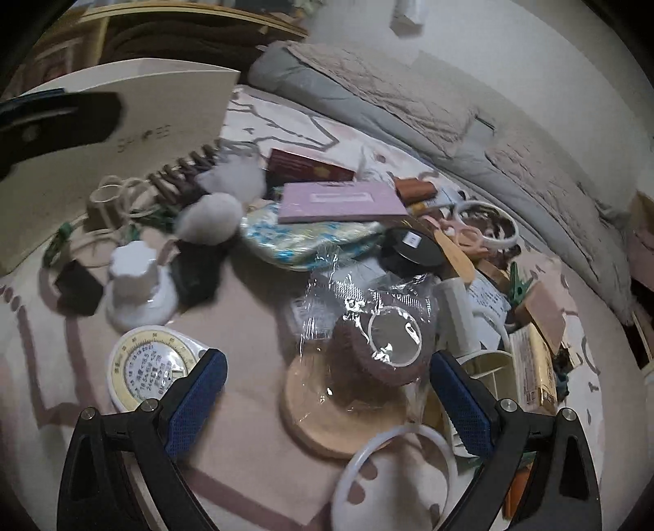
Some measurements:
I'd like the distance from the camera to pixel (x=254, y=170). Tell me briefly. Answer: It's roughly 16.2 centimetres from the lens.
Work out how far the white box at (x=135, y=134) is from the camera's viewpoint. Tell me briefly. Answer: It's about 15.2 centimetres away.
Find the round wooden coaster. Give the pixel, then the depth in cm. Answer: (x=327, y=420), 10.4 centimetres
Which one is farther, camera-wise: pixel (x=229, y=220) or pixel (x=338, y=462)? Tell me briefly. Answer: Probably pixel (x=229, y=220).
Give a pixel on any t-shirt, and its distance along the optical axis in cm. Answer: The camera can't see the t-shirt from here.
